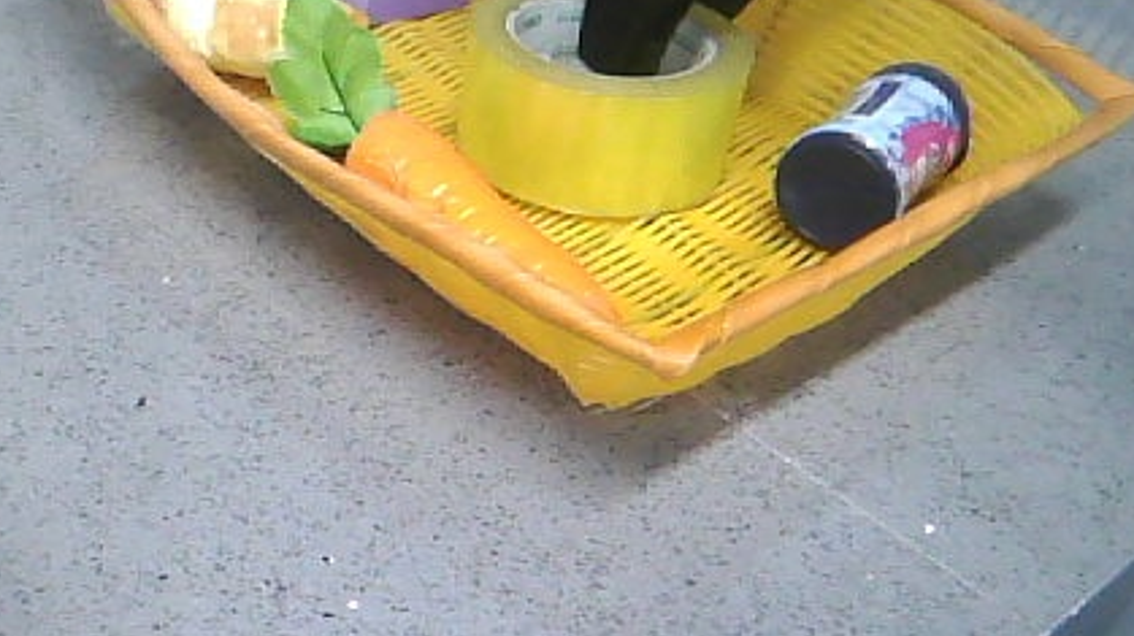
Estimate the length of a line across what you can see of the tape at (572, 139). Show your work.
Real size ≈ 10.3 cm
Edges: (466, 71), (730, 132)
Apparent size = √((730 - 466)² + (132 - 71)²) = 271 px
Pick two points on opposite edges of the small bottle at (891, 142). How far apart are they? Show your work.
Real size ≈ 8.4 cm
Edges: (791, 226), (959, 85)
Apparent size = √((959 - 791)² + (226 - 85)²) = 219 px
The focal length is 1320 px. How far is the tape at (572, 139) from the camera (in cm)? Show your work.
Distance = focal length × real size / apparent size = 1320 × 10.3 / 271 = 50.2 cm
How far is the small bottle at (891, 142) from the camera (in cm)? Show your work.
Distance = focal length × real size / apparent size = 1320 × 8.4 / 219 = 50.6 cm
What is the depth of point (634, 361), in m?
0.365
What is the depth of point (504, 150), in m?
0.511
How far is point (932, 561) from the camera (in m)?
0.405
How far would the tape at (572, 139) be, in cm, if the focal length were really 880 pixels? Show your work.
Distance = focal length × real size / apparent size = 880 × 10.3 / 271 = 33.4 cm
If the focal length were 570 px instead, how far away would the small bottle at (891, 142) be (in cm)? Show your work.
Distance = focal length × real size / apparent size = 570 × 8.4 / 219 = 21.9 cm
